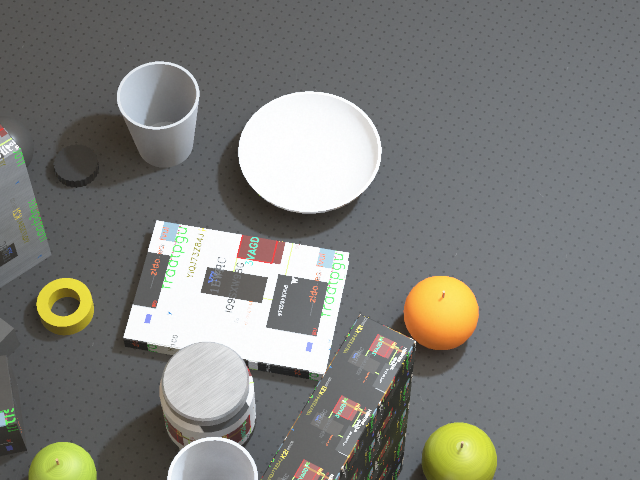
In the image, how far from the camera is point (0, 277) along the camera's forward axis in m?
1.678

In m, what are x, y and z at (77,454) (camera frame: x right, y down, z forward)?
(-0.225, 0.199, 1.546)

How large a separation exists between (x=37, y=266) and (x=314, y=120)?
33.1 centimetres

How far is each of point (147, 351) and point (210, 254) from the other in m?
0.119

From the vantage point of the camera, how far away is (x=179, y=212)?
173.7 cm

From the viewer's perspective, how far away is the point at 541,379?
5.384 feet

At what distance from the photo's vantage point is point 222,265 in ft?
5.526

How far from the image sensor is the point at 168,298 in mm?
1666

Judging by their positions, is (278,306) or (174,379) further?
(278,306)

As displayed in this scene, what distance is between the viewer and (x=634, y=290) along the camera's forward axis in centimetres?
169.0

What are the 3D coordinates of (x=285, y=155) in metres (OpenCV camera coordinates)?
(-0.037, -0.090, 1.767)

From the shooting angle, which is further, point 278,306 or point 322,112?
point 322,112

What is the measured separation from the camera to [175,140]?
5.616ft

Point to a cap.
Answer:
(76, 165)

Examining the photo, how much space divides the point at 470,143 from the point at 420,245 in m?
0.138

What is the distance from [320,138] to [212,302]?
0.761ft

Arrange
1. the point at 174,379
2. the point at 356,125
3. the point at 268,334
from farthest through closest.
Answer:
the point at 356,125
the point at 268,334
the point at 174,379

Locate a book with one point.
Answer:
(239,298)

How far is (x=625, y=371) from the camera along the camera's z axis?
164.5cm
